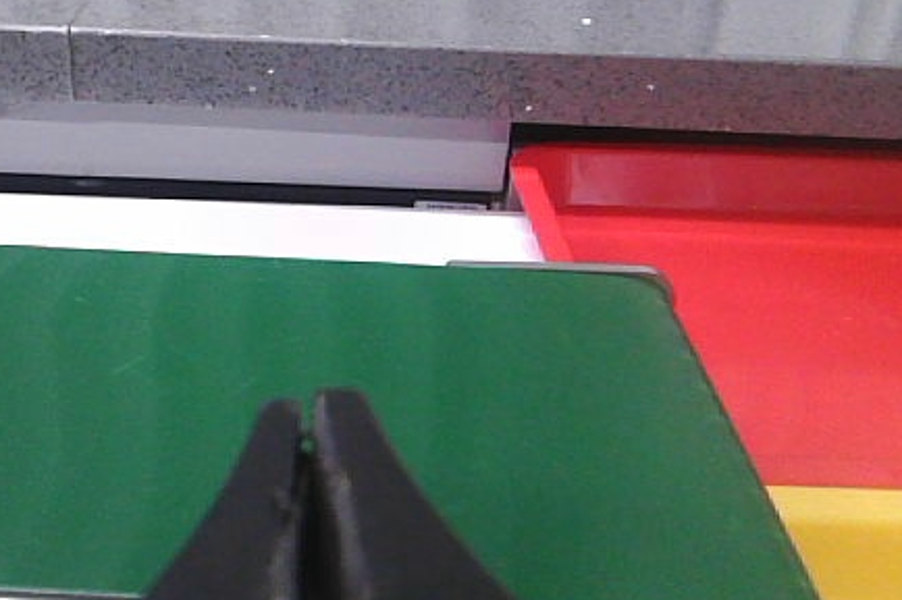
(1) Side offset from my fingertips to the yellow tray seen at x=886, y=553? Tell me briefly.
Solution: 17.4 cm to the right to line up with the yellow tray seen at x=886, y=553.
(2) how far forward must the claw go to be level with the yellow tray seen at x=886, y=553
Tell me briefly.
Solution: The yellow tray seen at x=886, y=553: 16.0 cm.
(3) Relative to the claw's center line in the wrist camera, how far up or down is the yellow tray seen at x=886, y=553? Tell me briefly.
Solution: Move 14.2 cm down.
